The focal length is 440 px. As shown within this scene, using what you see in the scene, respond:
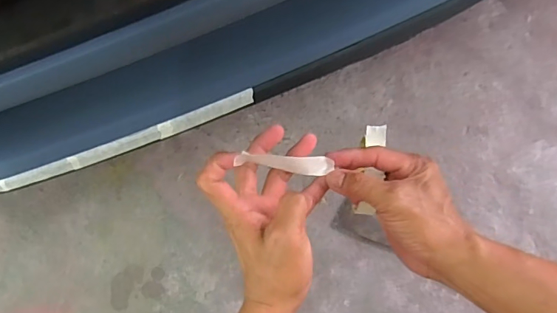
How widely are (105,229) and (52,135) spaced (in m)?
0.25

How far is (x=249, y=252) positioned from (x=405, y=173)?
156 millimetres

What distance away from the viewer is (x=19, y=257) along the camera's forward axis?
0.61 m

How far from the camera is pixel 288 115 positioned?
635 mm

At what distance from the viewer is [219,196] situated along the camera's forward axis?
0.35 metres

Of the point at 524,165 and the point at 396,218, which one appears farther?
the point at 524,165

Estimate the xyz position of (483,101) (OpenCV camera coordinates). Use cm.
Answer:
(26.9, -7.0, 63.2)

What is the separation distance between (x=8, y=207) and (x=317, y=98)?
0.49 m

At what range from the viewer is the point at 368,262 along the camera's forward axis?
0.60 m

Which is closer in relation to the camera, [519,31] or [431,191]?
[431,191]

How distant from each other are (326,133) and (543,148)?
0.897ft

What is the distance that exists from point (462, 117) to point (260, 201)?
37.3cm

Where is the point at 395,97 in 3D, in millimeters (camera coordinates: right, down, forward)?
(157, -78, 634)

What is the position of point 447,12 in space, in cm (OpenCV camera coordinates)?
(15.5, -13.3, 44.8)

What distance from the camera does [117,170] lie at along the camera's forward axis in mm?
624

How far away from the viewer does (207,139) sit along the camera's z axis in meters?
0.63

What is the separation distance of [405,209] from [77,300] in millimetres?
495

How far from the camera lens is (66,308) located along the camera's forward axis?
602 millimetres

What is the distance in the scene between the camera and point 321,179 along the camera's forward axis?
405 millimetres

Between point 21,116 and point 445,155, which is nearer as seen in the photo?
point 21,116

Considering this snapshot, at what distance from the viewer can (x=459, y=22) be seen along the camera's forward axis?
646 mm

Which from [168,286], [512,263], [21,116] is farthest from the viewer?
[168,286]

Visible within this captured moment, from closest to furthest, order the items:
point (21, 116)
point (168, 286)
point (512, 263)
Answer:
point (512, 263) → point (21, 116) → point (168, 286)
